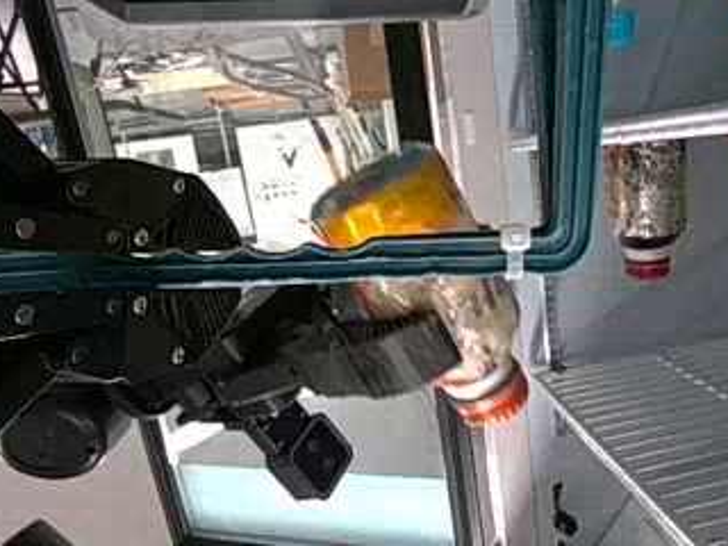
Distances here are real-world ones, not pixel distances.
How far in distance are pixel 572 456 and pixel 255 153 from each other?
3.327ft

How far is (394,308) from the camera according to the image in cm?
19.5

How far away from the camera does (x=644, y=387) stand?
572mm

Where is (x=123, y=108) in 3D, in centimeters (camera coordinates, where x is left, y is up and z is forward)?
(65.9, 45.6, 139.2)

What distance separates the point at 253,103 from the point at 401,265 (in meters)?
1.242

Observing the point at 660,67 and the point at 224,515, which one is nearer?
the point at 660,67

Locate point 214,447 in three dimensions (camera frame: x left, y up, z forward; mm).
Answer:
(548, -647, 1859)

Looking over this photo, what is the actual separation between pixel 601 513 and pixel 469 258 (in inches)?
28.63

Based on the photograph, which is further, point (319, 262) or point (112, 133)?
point (112, 133)

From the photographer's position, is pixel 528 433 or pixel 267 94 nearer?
pixel 528 433

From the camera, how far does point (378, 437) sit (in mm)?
1468

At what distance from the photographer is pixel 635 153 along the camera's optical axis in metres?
0.414

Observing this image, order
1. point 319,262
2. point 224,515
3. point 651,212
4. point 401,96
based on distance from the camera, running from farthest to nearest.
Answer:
point 224,515 > point 401,96 > point 651,212 > point 319,262

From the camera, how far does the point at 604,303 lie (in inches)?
24.28

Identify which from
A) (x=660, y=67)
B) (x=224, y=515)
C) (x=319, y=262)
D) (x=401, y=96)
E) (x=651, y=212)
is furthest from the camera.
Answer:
(x=224, y=515)

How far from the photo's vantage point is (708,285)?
609 millimetres

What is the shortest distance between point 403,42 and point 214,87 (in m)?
0.552

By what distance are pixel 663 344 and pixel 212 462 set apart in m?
1.701

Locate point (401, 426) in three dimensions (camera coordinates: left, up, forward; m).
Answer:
(-0.112, -0.448, 1.431)

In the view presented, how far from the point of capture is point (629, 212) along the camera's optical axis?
0.426 metres

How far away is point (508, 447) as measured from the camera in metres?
0.673

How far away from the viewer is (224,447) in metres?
1.848

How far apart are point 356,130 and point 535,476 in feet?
2.733
